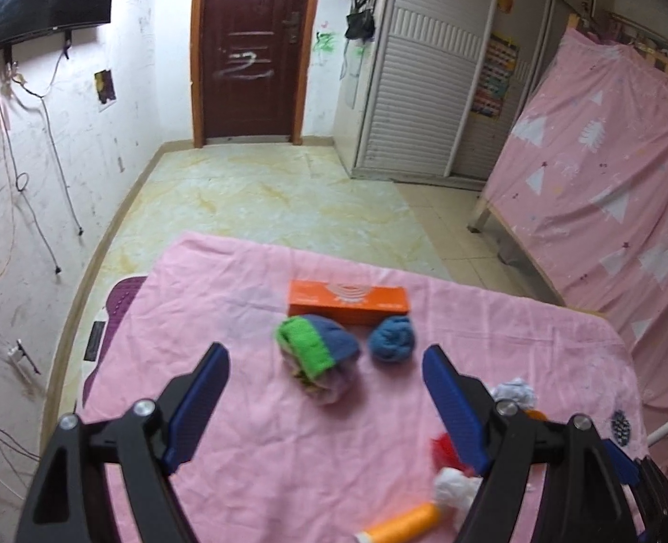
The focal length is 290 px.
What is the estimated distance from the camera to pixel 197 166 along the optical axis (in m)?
1.878

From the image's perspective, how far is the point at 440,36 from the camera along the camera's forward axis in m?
1.283

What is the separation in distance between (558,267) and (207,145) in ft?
8.505

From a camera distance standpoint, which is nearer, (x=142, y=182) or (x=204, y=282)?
(x=204, y=282)

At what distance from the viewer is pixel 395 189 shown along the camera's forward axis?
6.484 feet

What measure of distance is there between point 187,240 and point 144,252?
1.253m

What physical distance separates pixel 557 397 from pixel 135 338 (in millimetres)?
370

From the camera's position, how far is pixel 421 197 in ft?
6.431

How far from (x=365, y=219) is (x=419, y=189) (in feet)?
2.188

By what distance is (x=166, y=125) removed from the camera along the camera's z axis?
1874 millimetres

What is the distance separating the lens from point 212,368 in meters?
0.094

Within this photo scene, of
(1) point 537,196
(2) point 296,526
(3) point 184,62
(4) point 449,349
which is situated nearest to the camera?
(2) point 296,526

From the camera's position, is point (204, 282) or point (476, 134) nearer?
point (204, 282)

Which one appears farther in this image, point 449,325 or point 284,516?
point 449,325

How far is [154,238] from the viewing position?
1314 millimetres

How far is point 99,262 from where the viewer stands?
3.595 ft

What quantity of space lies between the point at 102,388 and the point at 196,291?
0.376 feet

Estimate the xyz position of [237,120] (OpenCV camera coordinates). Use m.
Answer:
(-0.772, -1.229, 2.064)

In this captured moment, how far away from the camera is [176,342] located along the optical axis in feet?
0.627

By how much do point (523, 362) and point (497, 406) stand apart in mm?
201

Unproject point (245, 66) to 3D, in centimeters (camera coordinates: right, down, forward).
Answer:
(-65.5, -155.3, 175.5)

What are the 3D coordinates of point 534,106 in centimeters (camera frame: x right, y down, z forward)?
(109.7, -89.5, 112.6)

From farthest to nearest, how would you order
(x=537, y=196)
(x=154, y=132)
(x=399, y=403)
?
(x=154, y=132)
(x=537, y=196)
(x=399, y=403)
